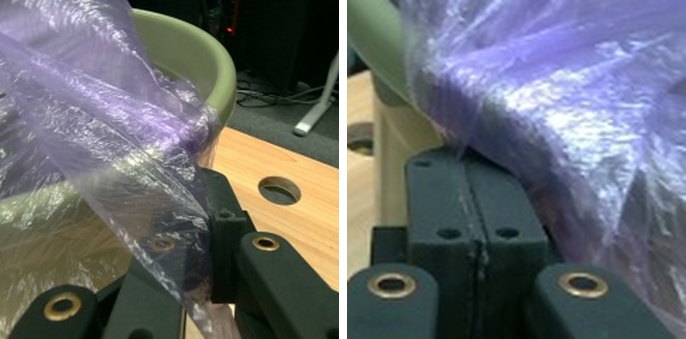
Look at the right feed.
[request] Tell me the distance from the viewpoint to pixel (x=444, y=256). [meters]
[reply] 0.080
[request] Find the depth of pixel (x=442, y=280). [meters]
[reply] 0.080
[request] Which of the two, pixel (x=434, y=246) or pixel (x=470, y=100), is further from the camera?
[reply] pixel (x=470, y=100)
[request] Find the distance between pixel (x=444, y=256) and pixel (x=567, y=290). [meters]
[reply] 0.018
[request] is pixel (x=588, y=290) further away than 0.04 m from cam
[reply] yes
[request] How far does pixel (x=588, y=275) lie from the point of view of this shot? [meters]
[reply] 0.078
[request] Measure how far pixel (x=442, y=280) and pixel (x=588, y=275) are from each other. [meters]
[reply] 0.020
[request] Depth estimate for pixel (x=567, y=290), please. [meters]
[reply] 0.075
